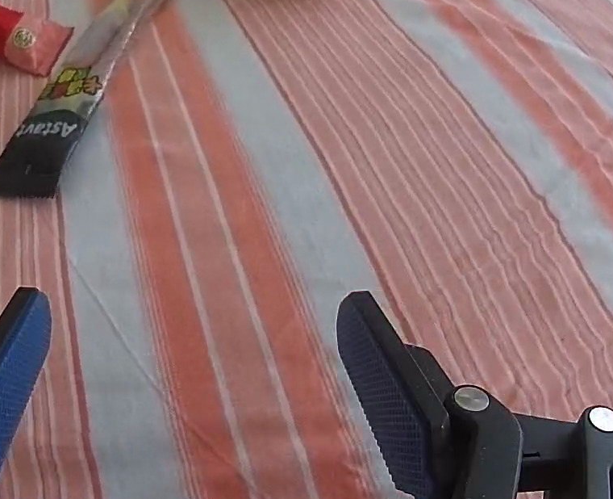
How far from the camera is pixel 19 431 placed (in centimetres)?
13.7

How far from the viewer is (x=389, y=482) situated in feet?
0.46

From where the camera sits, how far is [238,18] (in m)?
0.25

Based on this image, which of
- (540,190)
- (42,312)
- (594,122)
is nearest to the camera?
(42,312)

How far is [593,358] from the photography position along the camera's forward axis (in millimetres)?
160

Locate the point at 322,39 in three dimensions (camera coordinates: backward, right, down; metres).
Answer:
(-0.241, 0.011, -0.107)

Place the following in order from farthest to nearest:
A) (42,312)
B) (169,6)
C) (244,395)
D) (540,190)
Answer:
(169,6), (540,190), (244,395), (42,312)

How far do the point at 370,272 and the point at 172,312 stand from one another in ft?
0.23

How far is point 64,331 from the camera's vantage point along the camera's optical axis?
15.6 cm

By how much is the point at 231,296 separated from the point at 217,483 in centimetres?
6.3

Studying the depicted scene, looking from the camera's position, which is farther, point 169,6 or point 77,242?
point 169,6

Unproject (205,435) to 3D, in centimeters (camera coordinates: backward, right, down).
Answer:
(-14.4, -2.8, 5.8)

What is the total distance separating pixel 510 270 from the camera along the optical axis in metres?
0.18

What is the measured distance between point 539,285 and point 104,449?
0.16 metres

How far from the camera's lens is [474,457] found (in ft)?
0.23

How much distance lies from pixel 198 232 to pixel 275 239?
0.03m

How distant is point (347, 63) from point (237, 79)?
0.06 m

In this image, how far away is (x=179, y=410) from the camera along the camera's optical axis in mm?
147

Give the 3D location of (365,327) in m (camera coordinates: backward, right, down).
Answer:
(-0.106, 0.013, 0.017)

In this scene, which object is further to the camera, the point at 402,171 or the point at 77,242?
the point at 402,171

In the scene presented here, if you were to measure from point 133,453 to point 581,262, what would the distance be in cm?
17.6

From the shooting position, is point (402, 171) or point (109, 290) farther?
point (402, 171)

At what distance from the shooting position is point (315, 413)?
15.0 centimetres
